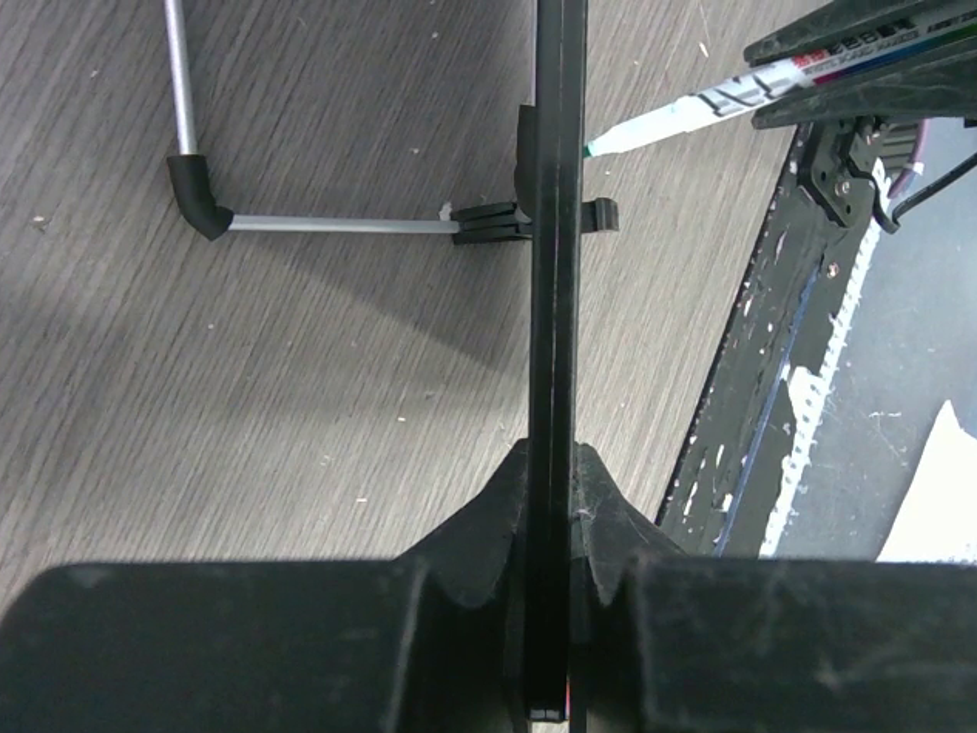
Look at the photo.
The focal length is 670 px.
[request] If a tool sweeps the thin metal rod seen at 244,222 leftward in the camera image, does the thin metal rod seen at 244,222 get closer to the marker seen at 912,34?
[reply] no
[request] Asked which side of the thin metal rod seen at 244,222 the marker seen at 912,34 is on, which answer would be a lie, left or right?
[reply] left
